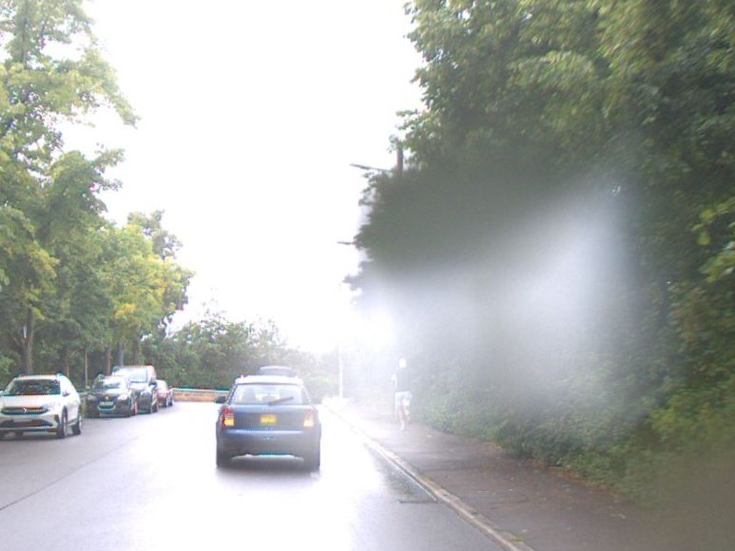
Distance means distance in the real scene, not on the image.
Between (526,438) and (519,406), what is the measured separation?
169 cm

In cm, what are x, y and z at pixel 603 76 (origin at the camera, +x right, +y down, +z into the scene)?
(231, -185, 1527)

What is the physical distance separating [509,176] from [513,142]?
16.0 inches

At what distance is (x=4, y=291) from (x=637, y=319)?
2710 centimetres

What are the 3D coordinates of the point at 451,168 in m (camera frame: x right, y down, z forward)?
(1.27, -1.55, 23.63)

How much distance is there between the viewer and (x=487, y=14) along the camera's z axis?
58.0 feet

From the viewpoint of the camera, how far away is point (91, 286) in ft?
190

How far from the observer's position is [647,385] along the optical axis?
54.3 feet

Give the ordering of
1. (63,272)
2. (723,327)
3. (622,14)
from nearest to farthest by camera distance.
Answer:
(622,14)
(723,327)
(63,272)

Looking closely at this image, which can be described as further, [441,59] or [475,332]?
[475,332]

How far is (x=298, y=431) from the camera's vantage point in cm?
2404

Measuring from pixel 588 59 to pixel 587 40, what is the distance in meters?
0.65

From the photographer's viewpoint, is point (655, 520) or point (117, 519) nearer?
point (655, 520)

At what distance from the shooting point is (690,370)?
17.7 metres

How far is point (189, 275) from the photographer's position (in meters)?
73.3

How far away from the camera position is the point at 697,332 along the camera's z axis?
47.7ft

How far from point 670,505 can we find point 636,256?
11.3 feet

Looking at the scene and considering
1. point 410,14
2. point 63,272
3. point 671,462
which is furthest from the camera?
point 63,272

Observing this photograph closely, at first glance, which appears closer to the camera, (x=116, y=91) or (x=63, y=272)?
(x=116, y=91)

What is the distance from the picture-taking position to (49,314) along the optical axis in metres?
51.6

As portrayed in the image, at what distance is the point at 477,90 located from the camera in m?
17.8

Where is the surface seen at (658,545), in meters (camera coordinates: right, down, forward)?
(2.47, 2.19, 13.04)

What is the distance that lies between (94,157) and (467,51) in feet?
81.4
